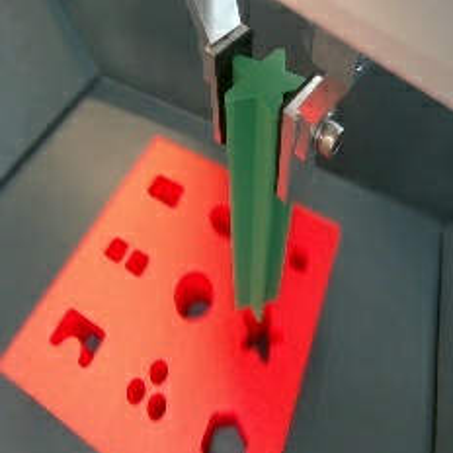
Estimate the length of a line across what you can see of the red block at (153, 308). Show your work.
Actual size ≈ 22.9 cm
Endpoints: (66, 265), (299, 381)
Apparent size = √((299 - 66)² + (381 - 265)²) = 260 px
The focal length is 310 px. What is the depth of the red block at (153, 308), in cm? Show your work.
Distance from the camera = focal length · actual size / apparent size = 310 · 22.9 / 260 = 27.3 cm
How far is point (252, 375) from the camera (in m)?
0.252
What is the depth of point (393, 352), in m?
0.313
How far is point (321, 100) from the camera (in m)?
0.108
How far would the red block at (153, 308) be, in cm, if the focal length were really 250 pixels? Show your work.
Distance from the camera = focal length · actual size / apparent size = 250 · 22.9 / 260 = 22.0 cm
